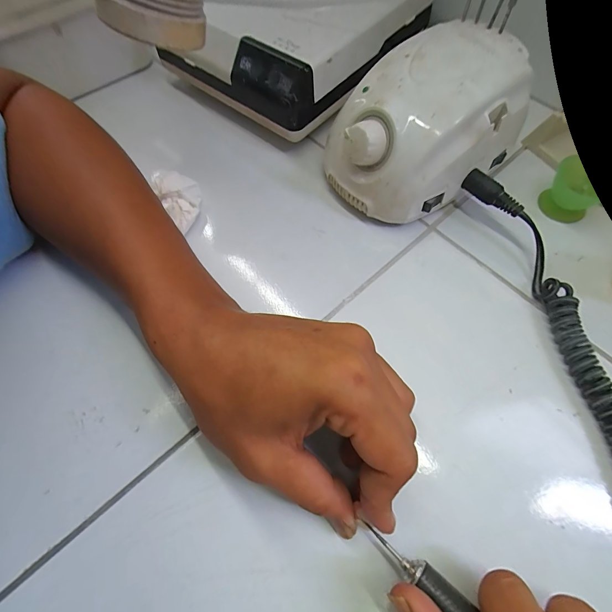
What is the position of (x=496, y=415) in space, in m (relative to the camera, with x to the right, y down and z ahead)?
(0.118, 0.068, 0.197)

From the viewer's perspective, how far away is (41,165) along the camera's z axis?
207 mm

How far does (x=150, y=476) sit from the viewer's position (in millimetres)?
191

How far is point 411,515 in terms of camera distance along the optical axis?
178 mm

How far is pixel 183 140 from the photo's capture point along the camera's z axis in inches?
15.65

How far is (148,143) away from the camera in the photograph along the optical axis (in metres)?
0.407

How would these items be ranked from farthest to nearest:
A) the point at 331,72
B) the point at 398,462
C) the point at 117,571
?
the point at 331,72, the point at 117,571, the point at 398,462

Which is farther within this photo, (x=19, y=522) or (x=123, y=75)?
(x=123, y=75)

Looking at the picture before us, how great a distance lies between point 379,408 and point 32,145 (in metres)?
0.267

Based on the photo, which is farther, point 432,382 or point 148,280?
point 432,382

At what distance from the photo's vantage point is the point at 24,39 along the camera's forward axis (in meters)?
0.288

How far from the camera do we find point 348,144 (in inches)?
8.73

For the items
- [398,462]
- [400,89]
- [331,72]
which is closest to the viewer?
[398,462]

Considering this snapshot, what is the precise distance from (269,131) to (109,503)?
305 millimetres

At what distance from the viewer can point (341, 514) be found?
0.519ft

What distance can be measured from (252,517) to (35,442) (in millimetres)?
151

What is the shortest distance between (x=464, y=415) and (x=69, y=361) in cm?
27.5

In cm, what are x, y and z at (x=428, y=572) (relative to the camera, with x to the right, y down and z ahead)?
(5.7, 12.5, 14.9)

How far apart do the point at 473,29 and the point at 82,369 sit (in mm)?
368

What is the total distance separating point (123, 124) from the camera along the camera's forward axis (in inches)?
15.15

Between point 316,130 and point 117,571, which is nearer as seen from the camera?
point 117,571

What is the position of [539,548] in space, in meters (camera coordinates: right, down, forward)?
(0.123, 0.128, 0.167)

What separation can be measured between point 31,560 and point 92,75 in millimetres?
428
